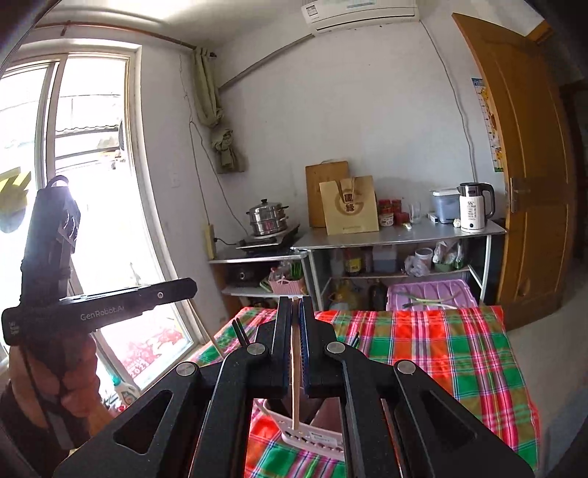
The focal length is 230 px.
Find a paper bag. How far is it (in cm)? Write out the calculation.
Location: (350, 208)
Edge pixels: (323, 209), (375, 202)
Apparent span = sqrt((375 - 323)^2 + (209 - 202)^2) = 52 px
Real span ≈ 30.6 cm
Depth = focal length * real span / apparent span = 230 * 30.6 / 52 = 135.3 cm
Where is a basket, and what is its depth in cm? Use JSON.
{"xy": [286, 288], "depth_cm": 134.5}
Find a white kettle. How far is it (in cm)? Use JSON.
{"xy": [472, 201], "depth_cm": 81.0}
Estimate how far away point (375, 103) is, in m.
1.21
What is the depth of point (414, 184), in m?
1.29
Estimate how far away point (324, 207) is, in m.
1.30
